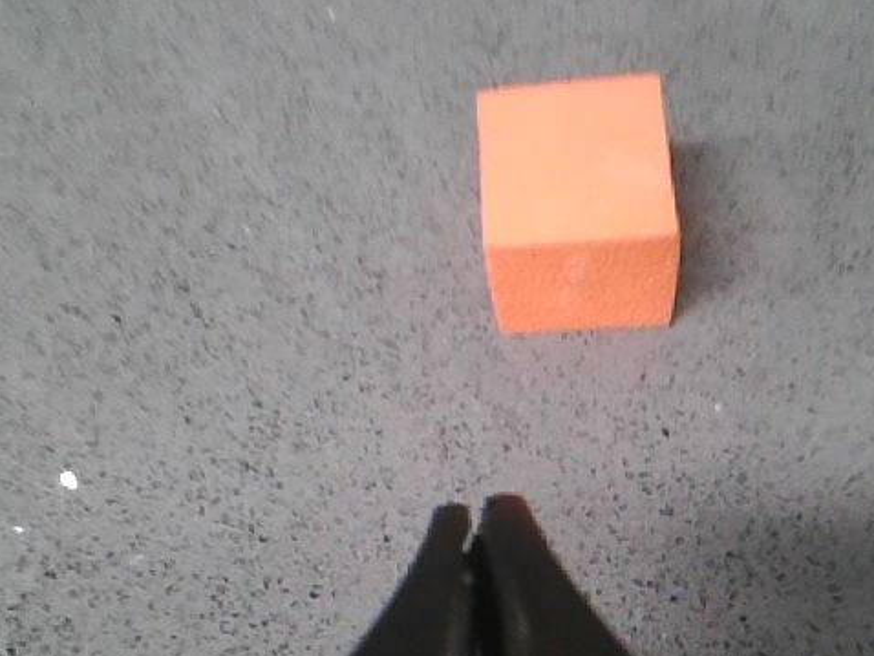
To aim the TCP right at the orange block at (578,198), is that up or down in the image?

Up

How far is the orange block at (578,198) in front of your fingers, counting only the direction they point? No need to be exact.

About 7 inches

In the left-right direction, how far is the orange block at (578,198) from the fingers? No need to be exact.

Right: 1 inch

